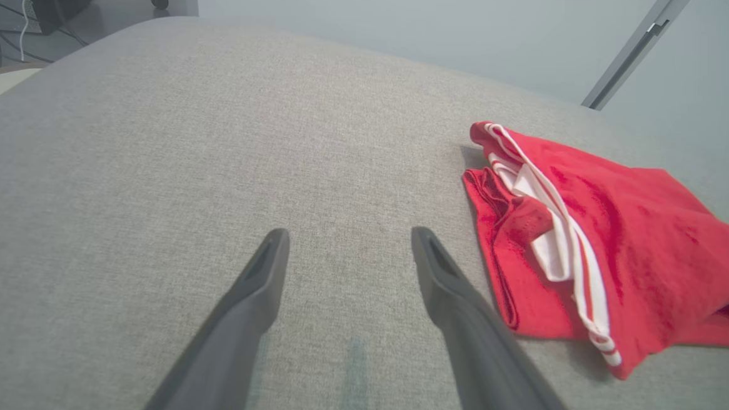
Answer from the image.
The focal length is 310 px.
Question: Less than 10 inches between the lens and the garment near 623,234? Write 1 for yes and 0 for no.
Answer: 1

Question: In the actual world, point 379,180 is how far from point 397,207? I need it in inches. A rough figure will do.
Answer: Estimated: 1 inch.

Question: Depth comparison between point 187,379 and point 404,326: which is farther?
Answer: That would be point 404,326.

